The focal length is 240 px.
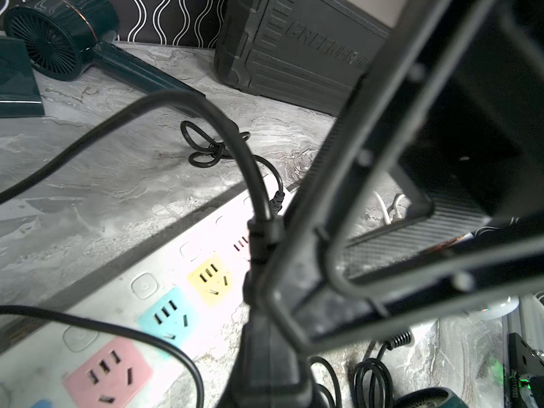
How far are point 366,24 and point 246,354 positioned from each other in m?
0.48

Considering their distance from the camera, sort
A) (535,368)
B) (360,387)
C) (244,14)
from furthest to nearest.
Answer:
(535,368) > (244,14) > (360,387)

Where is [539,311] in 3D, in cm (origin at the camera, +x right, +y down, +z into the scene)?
(57.3, 21.4, 51.5)

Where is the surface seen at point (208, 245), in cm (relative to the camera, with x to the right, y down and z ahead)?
(-5.8, 3.5, 21.9)

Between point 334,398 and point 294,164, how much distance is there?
0.928 ft

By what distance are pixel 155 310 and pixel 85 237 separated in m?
0.09

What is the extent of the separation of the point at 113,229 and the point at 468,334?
1.627ft

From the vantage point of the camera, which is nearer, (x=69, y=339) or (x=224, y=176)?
(x=69, y=339)

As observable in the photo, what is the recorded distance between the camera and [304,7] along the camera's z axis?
33.9 centimetres

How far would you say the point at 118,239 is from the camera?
21.5cm

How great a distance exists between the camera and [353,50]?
0.42m

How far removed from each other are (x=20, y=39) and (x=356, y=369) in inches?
17.16

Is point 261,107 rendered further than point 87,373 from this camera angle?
Yes

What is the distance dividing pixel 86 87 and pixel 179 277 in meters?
0.25

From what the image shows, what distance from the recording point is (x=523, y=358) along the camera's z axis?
38.5cm

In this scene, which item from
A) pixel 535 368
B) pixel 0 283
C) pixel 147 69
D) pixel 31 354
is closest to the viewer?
pixel 31 354

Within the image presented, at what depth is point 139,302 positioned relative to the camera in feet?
0.57

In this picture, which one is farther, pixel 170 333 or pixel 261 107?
pixel 261 107

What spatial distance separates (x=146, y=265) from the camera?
0.19 meters

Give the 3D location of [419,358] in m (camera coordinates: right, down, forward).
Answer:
(0.184, 0.179, 0.302)

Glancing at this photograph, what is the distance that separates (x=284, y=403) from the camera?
0.06m

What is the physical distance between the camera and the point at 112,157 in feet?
0.83

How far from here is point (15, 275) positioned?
17.3 centimetres
